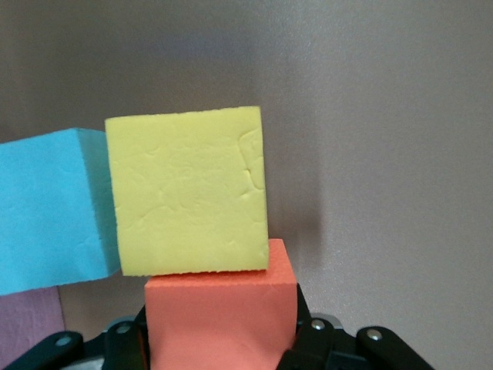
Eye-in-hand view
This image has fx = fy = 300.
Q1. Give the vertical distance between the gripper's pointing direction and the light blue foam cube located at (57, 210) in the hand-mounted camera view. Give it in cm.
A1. 5.6 up

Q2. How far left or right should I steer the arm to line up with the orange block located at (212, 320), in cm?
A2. 0.3 to the left

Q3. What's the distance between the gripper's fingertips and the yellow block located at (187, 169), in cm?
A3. 8.5

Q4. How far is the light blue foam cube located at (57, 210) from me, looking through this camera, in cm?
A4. 11.4

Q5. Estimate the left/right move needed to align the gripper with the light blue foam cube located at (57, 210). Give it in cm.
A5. 6.3 to the left

